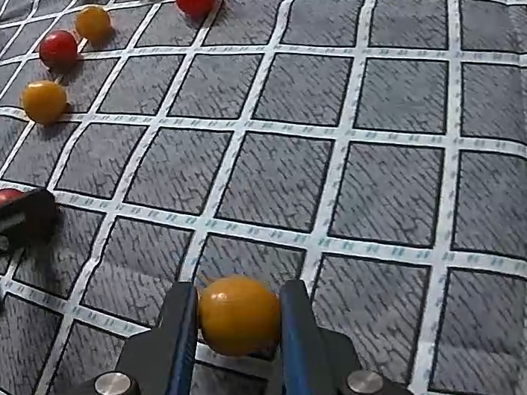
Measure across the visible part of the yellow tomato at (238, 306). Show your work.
Actual size ≈ 2.2 cm
Edge pixels: (238, 275), (238, 358)
Apparent size = 358 - 275 = 83 px
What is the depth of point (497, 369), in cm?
10.4
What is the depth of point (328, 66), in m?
0.18
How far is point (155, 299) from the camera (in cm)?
14.7
